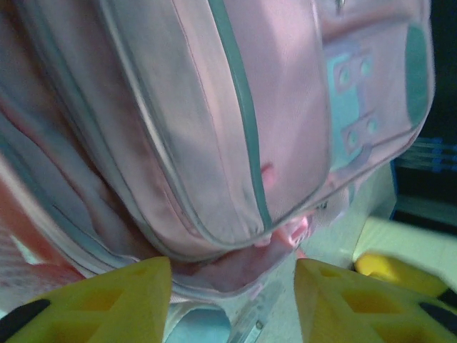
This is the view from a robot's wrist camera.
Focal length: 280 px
> The bag at pixel (232, 121): still ahead of the fingertips after they advance 0.037 m in the direction they face? (yes/no)
yes
